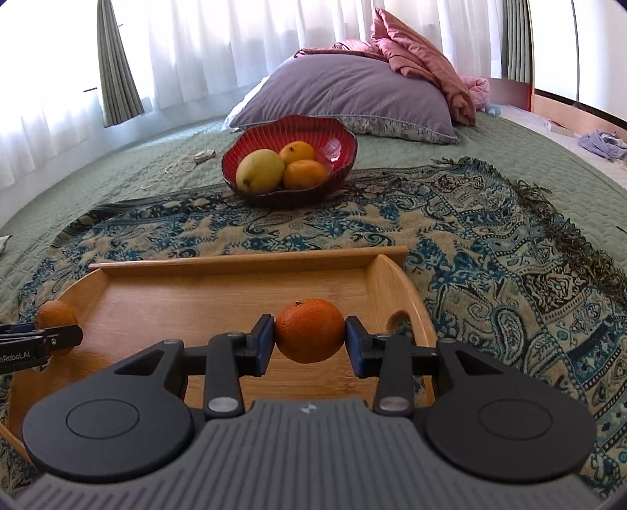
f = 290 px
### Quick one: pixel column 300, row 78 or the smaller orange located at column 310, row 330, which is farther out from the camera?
pixel column 300, row 78

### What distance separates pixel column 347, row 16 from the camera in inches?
around 41.9 inches

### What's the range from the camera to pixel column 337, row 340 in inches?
around 4.8 inches

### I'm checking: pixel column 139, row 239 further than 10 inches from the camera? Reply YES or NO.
YES

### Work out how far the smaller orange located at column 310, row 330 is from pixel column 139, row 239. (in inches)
around 14.1 inches

